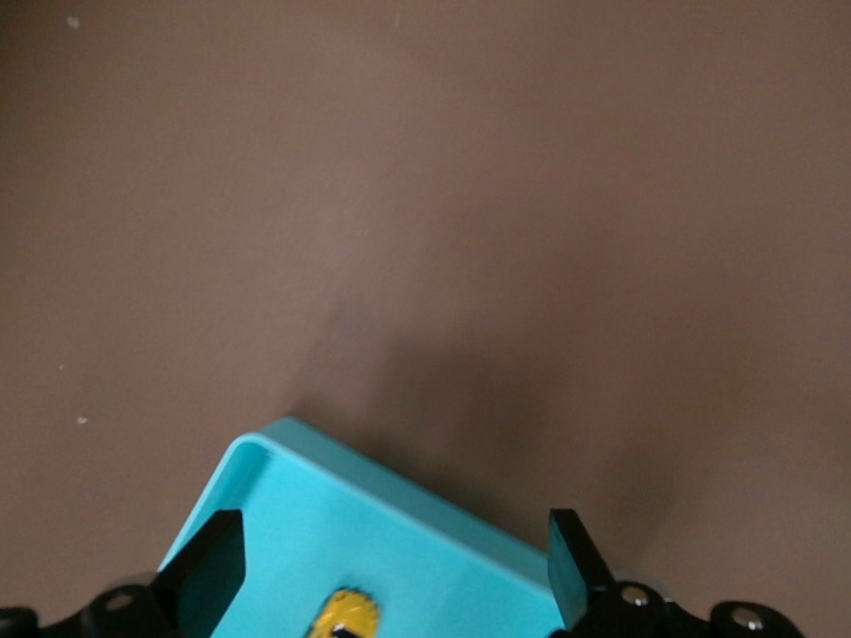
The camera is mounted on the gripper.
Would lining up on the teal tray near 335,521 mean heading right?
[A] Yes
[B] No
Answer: B
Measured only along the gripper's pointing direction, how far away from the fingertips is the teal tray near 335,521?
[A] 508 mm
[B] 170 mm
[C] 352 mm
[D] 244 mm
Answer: D
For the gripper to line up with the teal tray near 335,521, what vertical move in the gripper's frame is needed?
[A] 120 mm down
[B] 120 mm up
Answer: A
